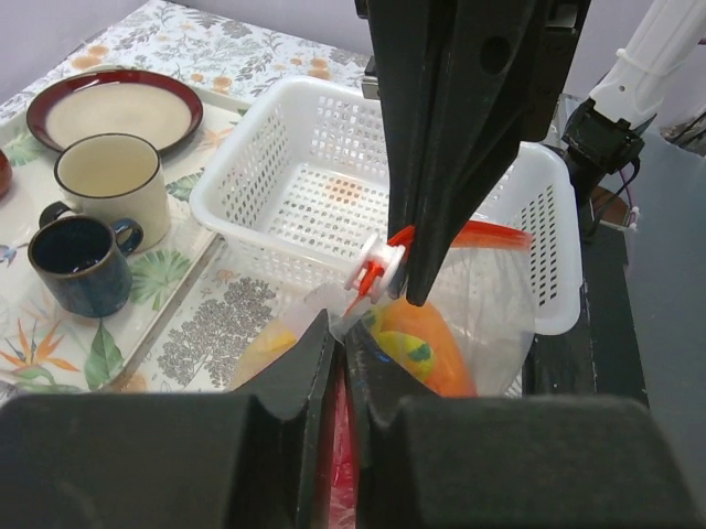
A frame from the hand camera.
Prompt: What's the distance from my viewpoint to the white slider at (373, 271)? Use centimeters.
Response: 13.8 cm.

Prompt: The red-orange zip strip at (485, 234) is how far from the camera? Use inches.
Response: 7.7 in.

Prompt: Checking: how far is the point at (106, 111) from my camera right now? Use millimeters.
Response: 559 mm.

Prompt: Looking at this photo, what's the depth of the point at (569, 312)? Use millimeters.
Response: 354 mm.

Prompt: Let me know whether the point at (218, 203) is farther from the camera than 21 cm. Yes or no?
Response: Yes.

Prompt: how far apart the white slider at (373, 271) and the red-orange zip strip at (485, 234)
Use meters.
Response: 0.082 m.

